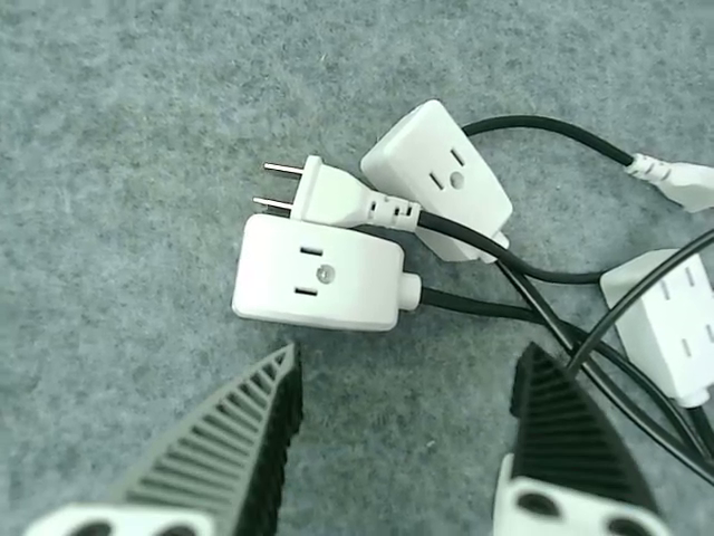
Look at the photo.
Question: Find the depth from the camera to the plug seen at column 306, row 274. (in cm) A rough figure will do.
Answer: 15

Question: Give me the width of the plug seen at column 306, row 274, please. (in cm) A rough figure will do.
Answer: 3

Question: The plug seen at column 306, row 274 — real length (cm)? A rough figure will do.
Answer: 6

